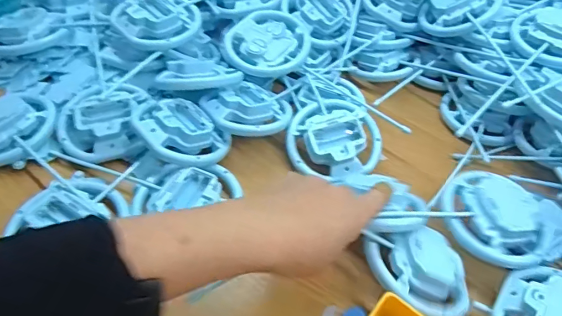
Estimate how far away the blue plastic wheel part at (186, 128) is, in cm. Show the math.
Edge pixels: (138, 135), (229, 135)
Physical size ≈ 9.8 cm
Size in pixels = 229 − 138 = 91 px
Focal length ≈ 440 px
Depth = focal length × physical size / size in pixels = 440 × 9.8 / 91 = 47.4 cm
